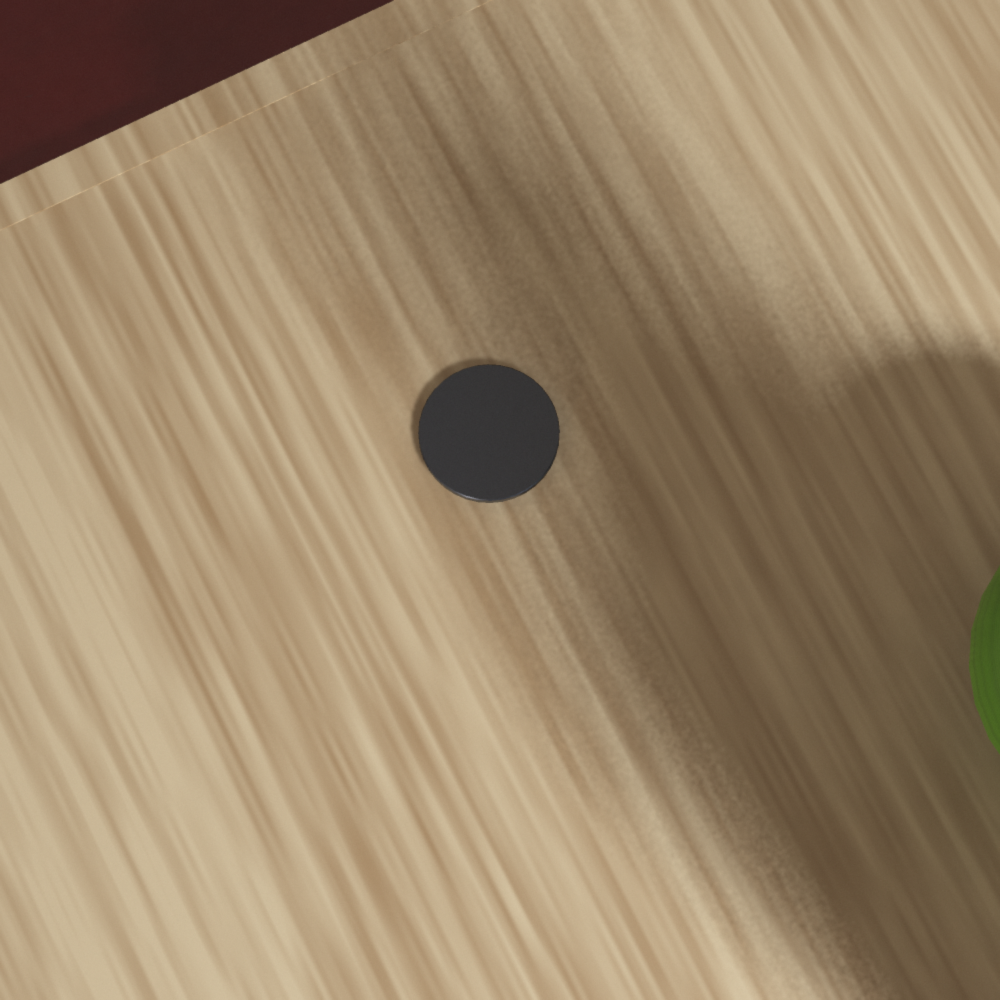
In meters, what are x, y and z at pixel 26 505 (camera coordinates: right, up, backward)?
(-0.084, -0.001, -0.503)

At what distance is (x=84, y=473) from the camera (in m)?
0.504

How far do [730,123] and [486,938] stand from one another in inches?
6.14

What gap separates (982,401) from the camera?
50.8cm

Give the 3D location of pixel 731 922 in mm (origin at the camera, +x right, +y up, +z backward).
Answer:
(40, -73, -485)

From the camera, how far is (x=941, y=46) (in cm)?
52.4

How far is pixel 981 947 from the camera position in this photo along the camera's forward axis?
1.588ft

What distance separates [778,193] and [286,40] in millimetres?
827

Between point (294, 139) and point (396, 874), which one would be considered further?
point (294, 139)

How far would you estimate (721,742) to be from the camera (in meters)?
0.493

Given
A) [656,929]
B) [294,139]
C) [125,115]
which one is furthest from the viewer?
[125,115]

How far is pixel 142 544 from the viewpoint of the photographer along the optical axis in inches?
19.72

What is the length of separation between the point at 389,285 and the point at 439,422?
0.092ft

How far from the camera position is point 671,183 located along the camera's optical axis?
1.698ft

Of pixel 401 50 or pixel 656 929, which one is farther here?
pixel 401 50

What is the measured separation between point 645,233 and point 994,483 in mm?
78

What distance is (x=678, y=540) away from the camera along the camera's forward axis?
50.1 cm
